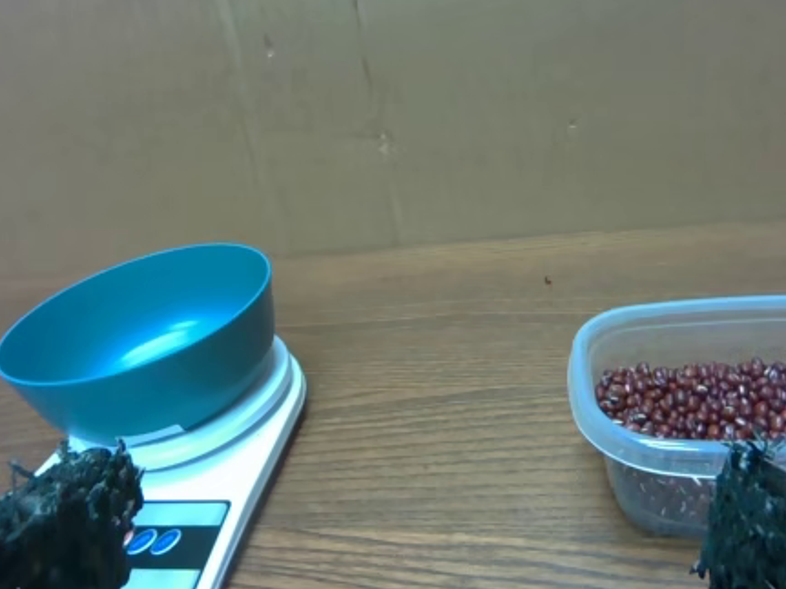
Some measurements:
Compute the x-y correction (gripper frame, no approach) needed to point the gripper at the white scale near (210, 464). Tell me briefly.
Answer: Move the gripper 130mm left and 179mm down.
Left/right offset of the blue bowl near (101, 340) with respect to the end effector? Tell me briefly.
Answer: That's 238mm left.
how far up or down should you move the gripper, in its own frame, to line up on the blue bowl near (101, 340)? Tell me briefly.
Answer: It's 153mm down.
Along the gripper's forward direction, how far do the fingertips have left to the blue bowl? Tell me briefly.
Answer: Looks like 287mm.
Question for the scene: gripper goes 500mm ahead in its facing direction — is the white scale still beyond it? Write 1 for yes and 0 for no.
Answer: 0
